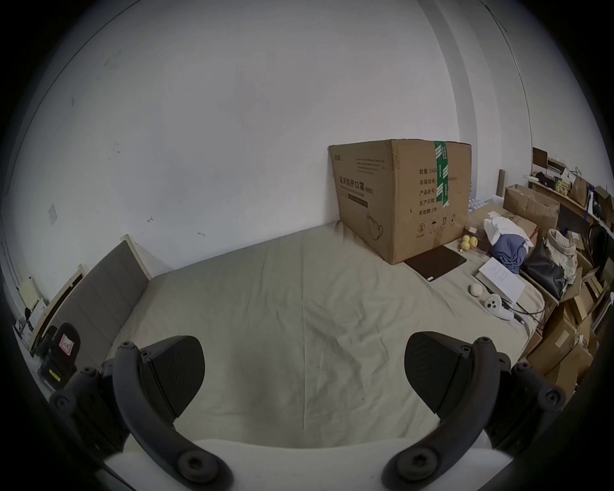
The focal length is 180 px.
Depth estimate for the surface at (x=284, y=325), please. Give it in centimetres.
55.9 centimetres.
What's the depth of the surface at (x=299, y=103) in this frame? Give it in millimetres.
854 millimetres.
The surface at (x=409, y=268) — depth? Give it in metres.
0.670 metres.
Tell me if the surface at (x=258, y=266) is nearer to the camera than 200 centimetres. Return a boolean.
True
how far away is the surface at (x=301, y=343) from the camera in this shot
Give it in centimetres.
48.9 centimetres.
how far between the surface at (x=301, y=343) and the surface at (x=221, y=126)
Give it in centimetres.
112.3 centimetres.
